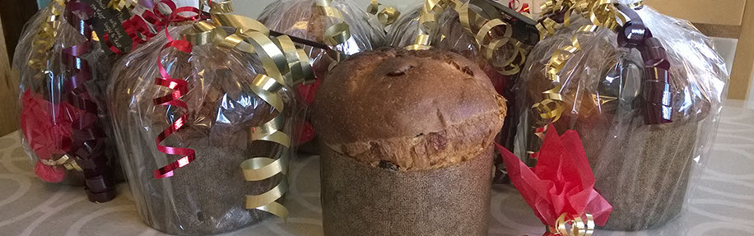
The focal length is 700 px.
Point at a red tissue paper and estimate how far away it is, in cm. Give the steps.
Pixel: (558, 180)
Edge pixels: (497, 145), (607, 219)
Apparent size = √((607 - 497)² + (219 - 145)²) = 133 px
Physical size ≈ 13.4 cm
Depth = focal length × physical size / apparent size = 700 × 13.4 / 133 = 70.5 cm
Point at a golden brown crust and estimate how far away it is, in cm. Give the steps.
Pixel: (408, 109)
Edge pixels: (314, 106), (505, 111)
Apparent size = √((505 - 314)² + (111 - 106)²) = 191 px
Physical size ≈ 17.9 cm
Depth = focal length × physical size / apparent size = 700 × 17.9 / 191 = 65.6 cm
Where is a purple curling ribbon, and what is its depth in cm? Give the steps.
Pixel: (652, 69)
Edge pixels: (630, 8), (666, 122)
Apparent size = √((666 - 630)² + (122 - 8)²) = 120 px
Physical size ≈ 11.9 cm
Depth = focal length × physical size / apparent size = 700 × 11.9 / 120 = 69.4 cm
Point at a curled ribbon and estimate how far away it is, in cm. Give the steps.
Pixel: (175, 103)
Edge pixels: (170, 175), (177, 9)
Apparent size = √((177 - 170)² + (175 - 9)²) = 166 px
Physical size ≈ 16.8 cm
Depth = focal length × physical size / apparent size = 700 × 16.8 / 166 = 70.8 cm
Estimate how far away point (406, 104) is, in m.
0.634
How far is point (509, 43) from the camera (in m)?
0.822
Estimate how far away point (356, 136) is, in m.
0.650
